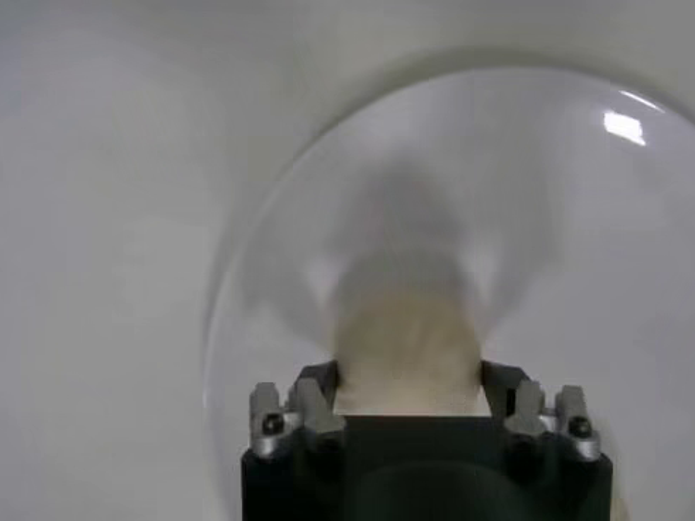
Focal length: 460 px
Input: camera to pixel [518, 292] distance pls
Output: 23.9 cm
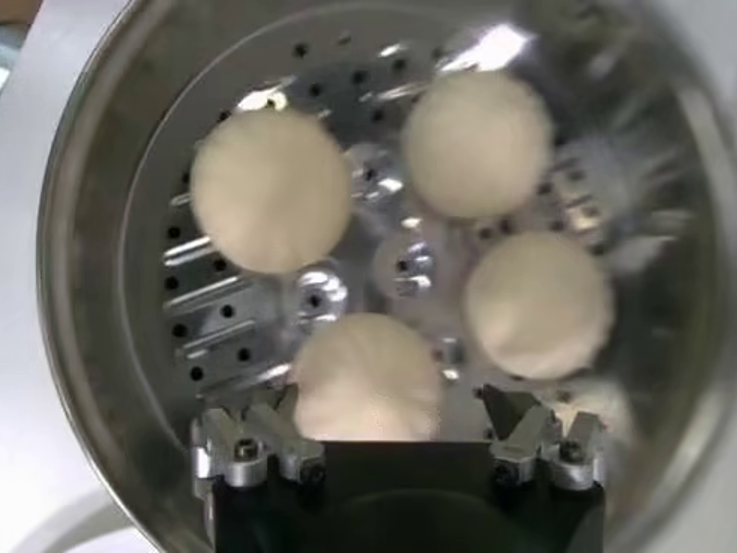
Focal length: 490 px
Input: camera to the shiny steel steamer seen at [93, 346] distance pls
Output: 19.5 cm
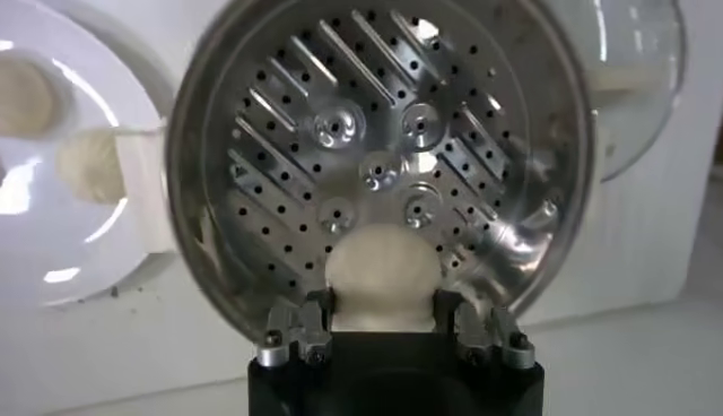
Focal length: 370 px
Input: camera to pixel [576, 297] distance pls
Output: 58.0 cm
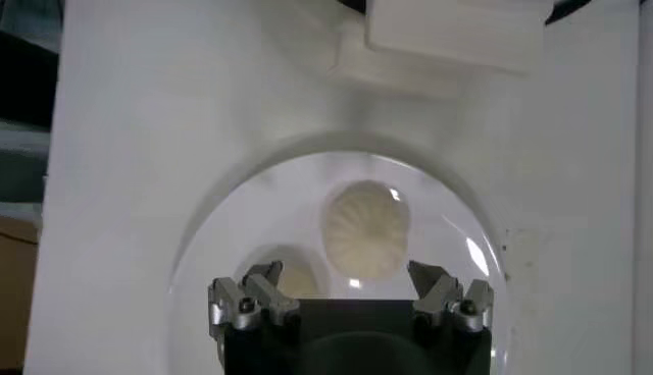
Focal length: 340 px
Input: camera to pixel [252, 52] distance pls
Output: 31.7 cm
